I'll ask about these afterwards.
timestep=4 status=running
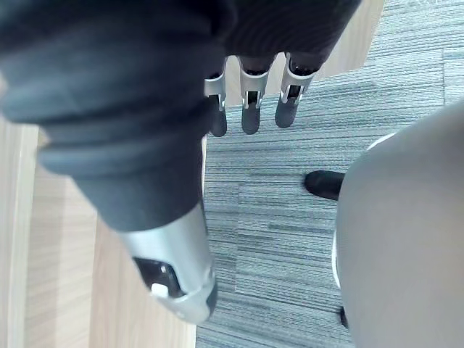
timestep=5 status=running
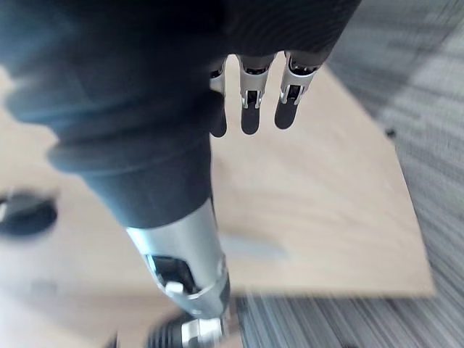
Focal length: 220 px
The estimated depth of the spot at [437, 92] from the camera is 0.667 m.
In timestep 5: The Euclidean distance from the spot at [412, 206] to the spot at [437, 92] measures 0.372 m.
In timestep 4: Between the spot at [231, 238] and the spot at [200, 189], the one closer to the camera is the spot at [200, 189].
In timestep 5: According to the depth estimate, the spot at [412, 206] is 0.617 m from the camera.
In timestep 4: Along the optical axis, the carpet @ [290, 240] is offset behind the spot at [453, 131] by 0.472 m.
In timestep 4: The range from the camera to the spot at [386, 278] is 0.120 m.
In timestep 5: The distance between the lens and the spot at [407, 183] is 0.672 m.
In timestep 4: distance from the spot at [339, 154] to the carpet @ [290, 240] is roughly 0.253 m
